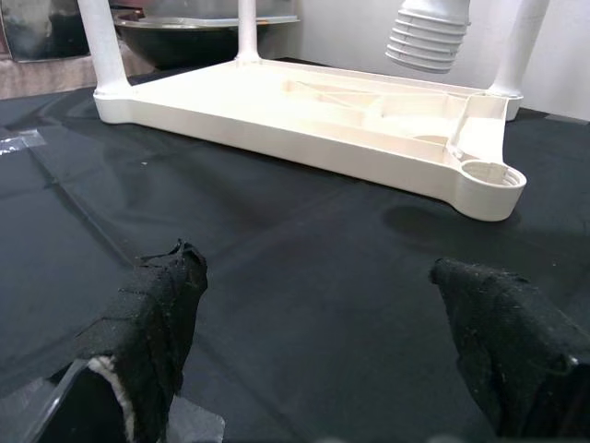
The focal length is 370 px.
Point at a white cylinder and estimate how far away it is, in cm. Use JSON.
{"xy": [112, 78], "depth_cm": 48.4}
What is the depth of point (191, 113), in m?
0.46
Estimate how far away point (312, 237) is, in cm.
29.5
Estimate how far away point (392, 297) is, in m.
0.24
